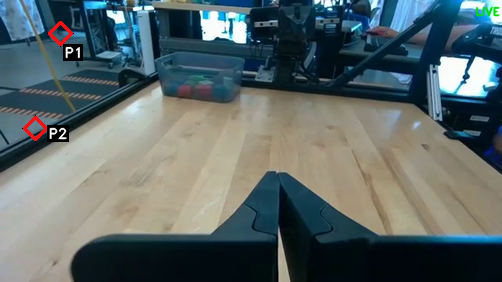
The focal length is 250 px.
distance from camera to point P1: 501 centimeters.
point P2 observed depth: 219 centimeters.
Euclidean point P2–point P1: 399 centimeters.
